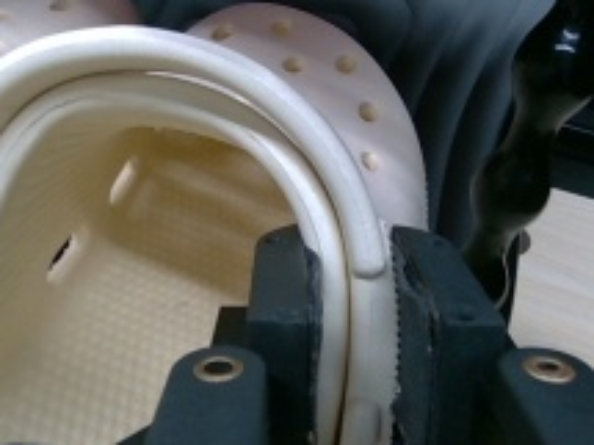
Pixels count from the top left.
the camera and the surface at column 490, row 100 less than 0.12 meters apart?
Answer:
nope
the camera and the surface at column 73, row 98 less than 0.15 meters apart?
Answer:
yep
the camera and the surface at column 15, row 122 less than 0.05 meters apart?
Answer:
nope
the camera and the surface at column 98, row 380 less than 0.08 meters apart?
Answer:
nope
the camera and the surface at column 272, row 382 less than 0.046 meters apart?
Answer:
nope
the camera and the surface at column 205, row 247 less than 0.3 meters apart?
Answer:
yep
